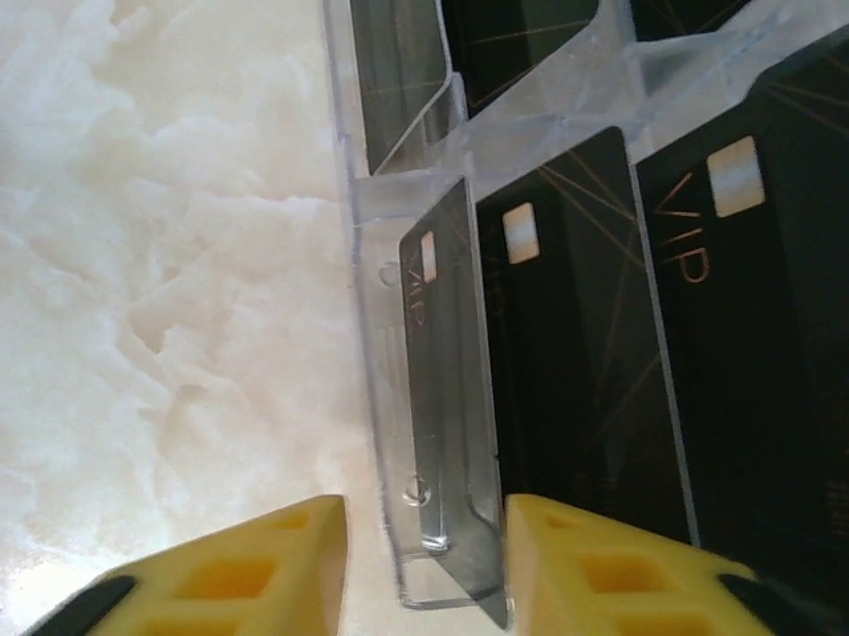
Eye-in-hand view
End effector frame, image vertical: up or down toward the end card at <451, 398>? Up, in the image.
